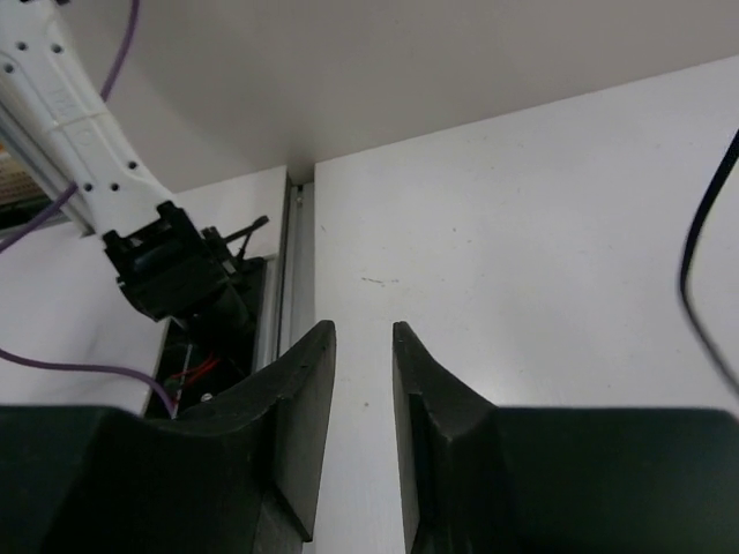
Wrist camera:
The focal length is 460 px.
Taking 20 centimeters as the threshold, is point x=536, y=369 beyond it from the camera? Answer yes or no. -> yes
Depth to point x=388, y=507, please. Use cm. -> 31.9 centimeters.
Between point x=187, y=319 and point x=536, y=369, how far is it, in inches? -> I get 12.0 inches.
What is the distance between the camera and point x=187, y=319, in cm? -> The depth is 40.7 centimeters.
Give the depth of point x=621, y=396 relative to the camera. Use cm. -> The camera is 33.4 centimeters from point x=621, y=396.
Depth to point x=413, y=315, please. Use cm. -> Maybe 43.2 centimeters.
